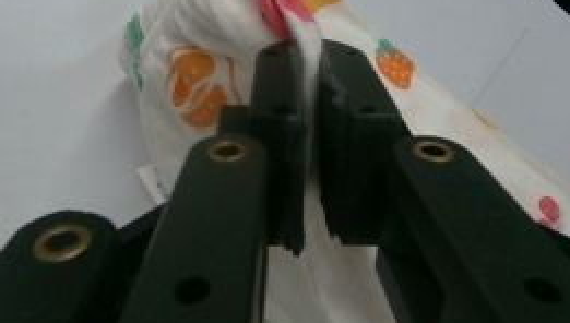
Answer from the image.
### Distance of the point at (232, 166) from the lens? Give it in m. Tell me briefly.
The range from the camera to the point at (232, 166) is 0.076 m.

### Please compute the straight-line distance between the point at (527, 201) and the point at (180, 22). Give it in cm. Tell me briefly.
The straight-line distance between the point at (527, 201) and the point at (180, 22) is 21.4 cm.

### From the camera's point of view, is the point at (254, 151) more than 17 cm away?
No.

